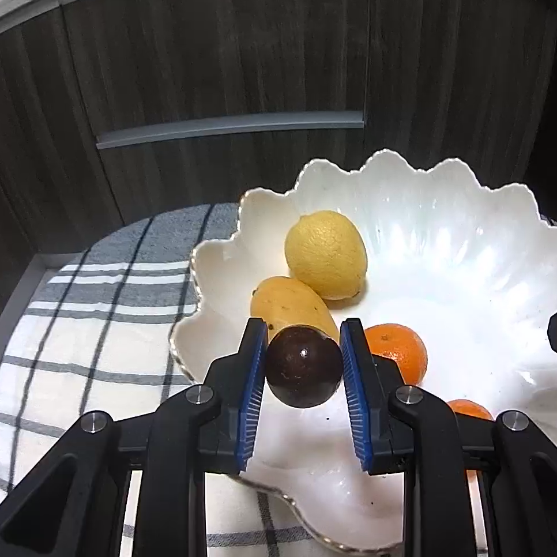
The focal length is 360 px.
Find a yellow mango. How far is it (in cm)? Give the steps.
Location: (290, 305)
Endpoints: (249, 308), (328, 308)
Size in pixels = 328 - 249 = 79 px
Real size ≈ 4.8 cm
Distance from the camera = focal length · real size / size in pixels = 360 · 4.8 / 79 = 21.9 cm
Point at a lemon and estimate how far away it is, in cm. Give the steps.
Location: (326, 253)
Endpoints: (314, 212), (338, 301)
Size in pixels = √((338 - 314)² + (301 - 212)²) = 92 px
Real size ≈ 6.2 cm
Distance from the camera = focal length · real size / size in pixels = 360 · 6.2 / 92 = 24.3 cm
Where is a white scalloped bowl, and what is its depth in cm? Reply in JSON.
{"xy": [481, 251], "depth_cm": 26.7}
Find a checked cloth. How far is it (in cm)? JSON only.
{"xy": [89, 343], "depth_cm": 23.3}
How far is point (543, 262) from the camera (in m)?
0.230
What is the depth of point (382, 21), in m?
0.547
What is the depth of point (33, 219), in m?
0.796
